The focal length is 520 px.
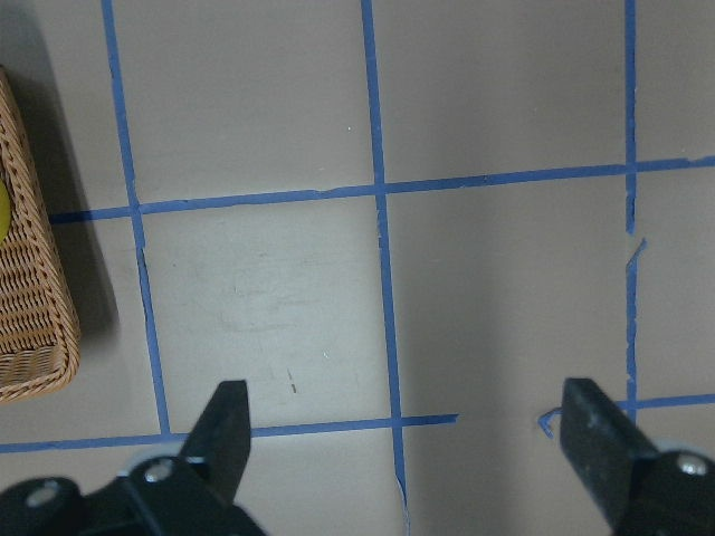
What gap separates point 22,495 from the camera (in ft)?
0.299

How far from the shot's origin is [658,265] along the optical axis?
51.3cm

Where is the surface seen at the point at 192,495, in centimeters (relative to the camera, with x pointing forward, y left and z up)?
(9.1, 3.0, -4.0)

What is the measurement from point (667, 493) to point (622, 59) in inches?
19.43

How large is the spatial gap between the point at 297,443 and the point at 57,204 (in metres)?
0.339

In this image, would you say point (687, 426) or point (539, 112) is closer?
point (539, 112)

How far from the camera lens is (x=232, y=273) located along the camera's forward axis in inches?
20.46

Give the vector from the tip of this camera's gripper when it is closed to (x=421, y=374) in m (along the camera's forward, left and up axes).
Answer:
(0.374, -0.045, -0.072)

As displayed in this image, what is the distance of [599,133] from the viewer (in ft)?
1.624

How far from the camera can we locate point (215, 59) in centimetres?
48.9

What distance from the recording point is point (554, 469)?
1.794 feet

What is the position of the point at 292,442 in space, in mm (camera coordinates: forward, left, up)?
(546, 78, -185)

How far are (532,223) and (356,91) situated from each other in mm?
211

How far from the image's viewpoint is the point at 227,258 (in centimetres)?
51.8

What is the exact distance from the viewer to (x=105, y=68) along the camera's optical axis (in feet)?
1.613

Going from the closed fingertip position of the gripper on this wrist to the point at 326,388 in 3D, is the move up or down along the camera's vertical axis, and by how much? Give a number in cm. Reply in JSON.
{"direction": "down", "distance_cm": 8.7}

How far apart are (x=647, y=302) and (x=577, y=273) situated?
0.254 feet

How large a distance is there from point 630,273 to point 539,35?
24.5cm

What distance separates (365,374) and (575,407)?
40.9cm

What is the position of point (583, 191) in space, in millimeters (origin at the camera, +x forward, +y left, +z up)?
(503, -209, 72)

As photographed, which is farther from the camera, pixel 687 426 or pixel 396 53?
pixel 687 426

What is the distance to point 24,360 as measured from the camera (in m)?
0.505

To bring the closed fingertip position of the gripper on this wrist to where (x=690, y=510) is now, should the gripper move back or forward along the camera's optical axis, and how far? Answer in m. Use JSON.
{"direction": "back", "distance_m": 0.074}

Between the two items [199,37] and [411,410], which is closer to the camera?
[199,37]

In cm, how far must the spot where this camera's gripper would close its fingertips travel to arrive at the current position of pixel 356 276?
36.1
